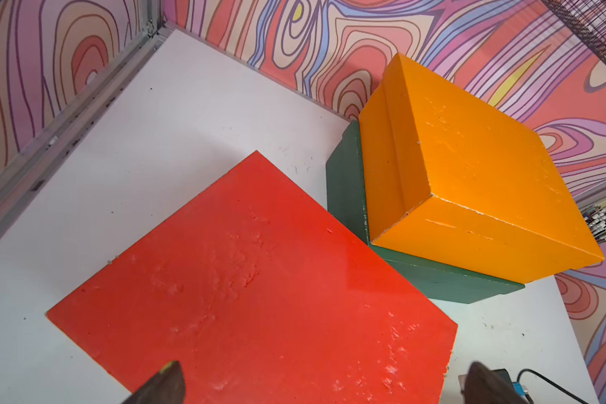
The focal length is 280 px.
- depth reading for the red rectangular cardboard shoebox at 264,297: 28 centimetres.
